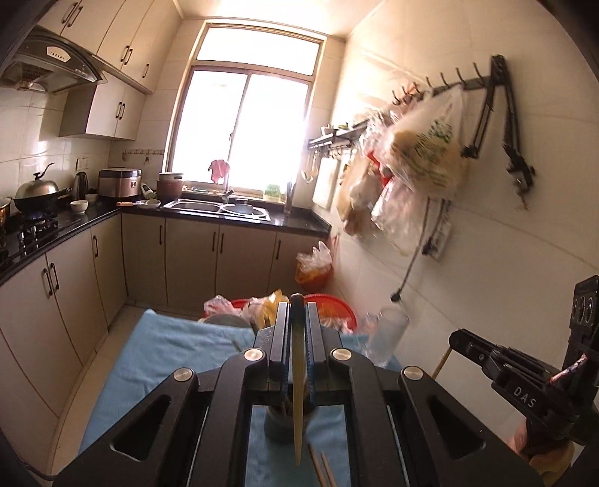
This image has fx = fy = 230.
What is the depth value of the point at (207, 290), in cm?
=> About 151.5 centimetres.
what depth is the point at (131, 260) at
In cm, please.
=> About 132.1 centimetres.
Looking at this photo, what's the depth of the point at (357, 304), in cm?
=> About 105.2 centimetres.
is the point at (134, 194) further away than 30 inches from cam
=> Yes.
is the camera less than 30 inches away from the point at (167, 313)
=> No.
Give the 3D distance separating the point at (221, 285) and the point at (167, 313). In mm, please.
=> About 497 millimetres.
